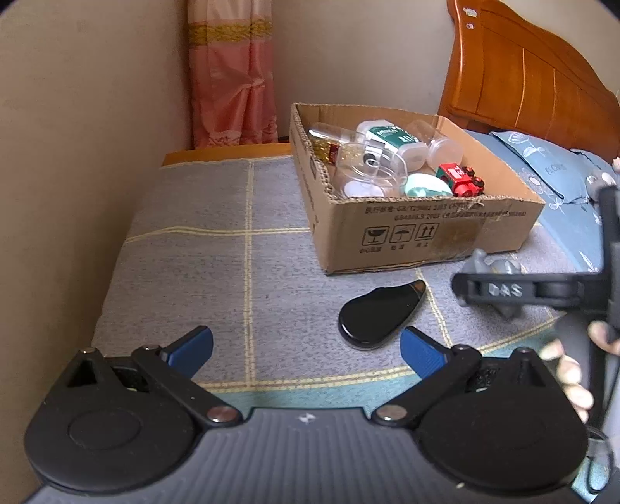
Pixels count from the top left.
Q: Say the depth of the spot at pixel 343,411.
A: 6.1 centimeters
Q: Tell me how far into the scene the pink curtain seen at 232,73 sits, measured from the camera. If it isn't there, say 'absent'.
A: 60.9 centimeters
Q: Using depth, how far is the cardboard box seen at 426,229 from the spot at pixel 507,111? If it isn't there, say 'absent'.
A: 113.4 centimeters
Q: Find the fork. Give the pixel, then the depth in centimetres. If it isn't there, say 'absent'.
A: absent
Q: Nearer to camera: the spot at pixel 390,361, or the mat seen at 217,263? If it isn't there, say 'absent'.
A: the spot at pixel 390,361
